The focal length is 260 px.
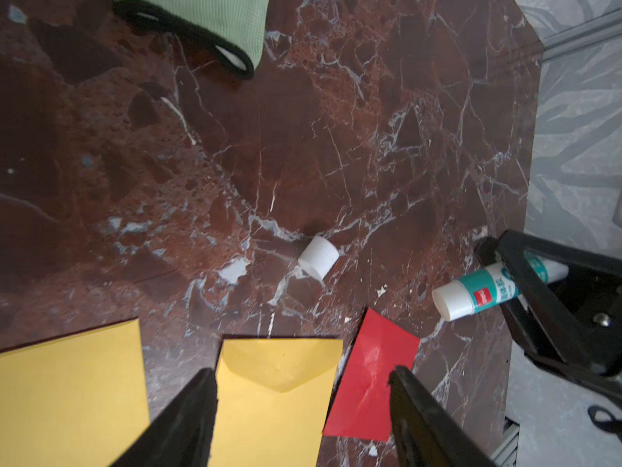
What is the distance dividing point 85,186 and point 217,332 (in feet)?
0.351

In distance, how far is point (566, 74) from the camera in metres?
0.533

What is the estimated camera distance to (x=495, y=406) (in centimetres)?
49.1

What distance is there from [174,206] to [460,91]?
1.168 ft

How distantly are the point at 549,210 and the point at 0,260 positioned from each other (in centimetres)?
76.5

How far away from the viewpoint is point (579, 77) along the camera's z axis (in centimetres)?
51.8

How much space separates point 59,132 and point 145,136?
0.035 m

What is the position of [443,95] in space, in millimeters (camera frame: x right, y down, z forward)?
(155, -151, 310)

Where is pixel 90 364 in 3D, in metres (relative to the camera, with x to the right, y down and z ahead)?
(-0.114, 0.063, 0.131)

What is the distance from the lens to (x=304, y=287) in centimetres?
21.1

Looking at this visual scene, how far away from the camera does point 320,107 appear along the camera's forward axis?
0.676ft

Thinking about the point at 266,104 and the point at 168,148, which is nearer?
the point at 168,148

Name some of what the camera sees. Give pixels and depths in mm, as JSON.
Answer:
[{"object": "glue stick", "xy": [473, 295], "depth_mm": 176}]

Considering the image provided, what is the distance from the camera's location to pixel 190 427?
0.074 m

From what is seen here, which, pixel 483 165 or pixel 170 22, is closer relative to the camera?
pixel 170 22

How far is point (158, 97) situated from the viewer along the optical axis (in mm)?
141

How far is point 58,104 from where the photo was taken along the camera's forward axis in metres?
0.117

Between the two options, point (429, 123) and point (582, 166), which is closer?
point (429, 123)
